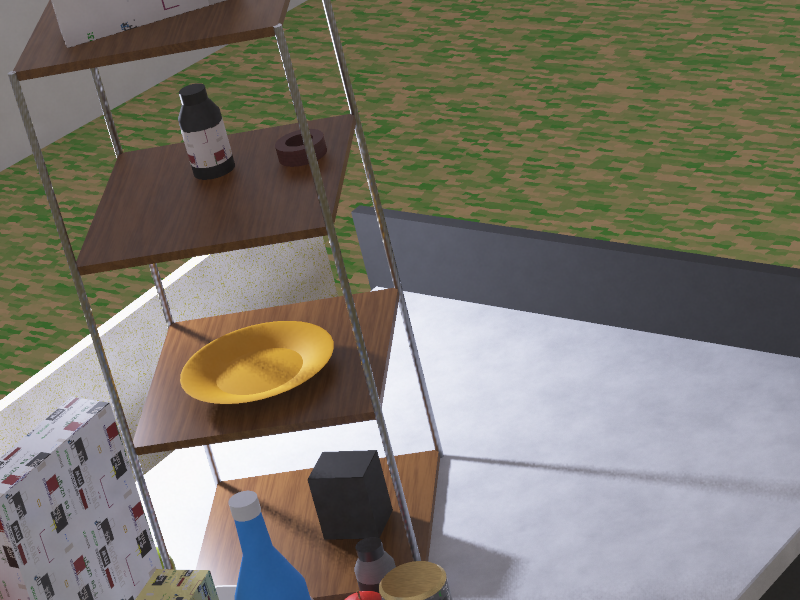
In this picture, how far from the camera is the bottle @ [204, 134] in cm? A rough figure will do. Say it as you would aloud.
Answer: two hundred eighty-two centimetres
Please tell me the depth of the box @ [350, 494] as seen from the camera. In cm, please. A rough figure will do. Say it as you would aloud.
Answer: two hundred ninety-seven centimetres
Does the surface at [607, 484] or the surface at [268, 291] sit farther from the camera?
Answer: the surface at [268, 291]
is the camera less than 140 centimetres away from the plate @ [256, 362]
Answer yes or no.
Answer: no
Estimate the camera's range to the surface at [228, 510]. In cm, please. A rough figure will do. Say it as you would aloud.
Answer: three hundred twelve centimetres
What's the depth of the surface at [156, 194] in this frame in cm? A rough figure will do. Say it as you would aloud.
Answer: two hundred eighty-five centimetres
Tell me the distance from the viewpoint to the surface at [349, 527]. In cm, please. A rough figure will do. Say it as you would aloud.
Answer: two hundred ninety-nine centimetres
